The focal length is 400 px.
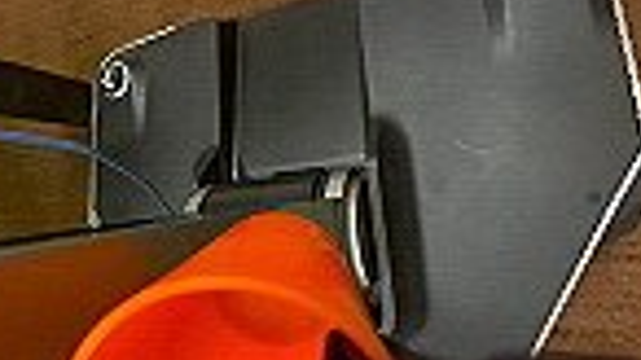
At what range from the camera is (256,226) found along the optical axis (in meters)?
0.180

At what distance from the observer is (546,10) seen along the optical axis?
1.244ft

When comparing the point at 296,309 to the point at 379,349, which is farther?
the point at 296,309

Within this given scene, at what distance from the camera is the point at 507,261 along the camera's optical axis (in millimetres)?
362

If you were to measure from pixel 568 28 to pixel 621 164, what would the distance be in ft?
0.432

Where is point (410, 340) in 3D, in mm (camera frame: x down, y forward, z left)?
(149, 375, -83)

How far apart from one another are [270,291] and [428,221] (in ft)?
0.989

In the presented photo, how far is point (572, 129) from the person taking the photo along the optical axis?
36.0cm

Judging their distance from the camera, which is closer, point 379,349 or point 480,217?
point 379,349

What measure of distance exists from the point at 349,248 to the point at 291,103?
24.1cm

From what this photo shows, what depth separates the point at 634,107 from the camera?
0.344 m

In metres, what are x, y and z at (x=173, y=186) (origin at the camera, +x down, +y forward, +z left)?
(0.009, 0.512, 0.193)

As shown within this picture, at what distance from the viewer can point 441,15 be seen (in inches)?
16.21

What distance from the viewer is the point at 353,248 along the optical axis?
325 millimetres

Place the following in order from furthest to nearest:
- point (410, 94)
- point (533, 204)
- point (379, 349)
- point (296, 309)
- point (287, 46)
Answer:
point (287, 46)
point (410, 94)
point (533, 204)
point (296, 309)
point (379, 349)

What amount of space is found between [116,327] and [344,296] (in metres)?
0.066

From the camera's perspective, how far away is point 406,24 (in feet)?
1.384
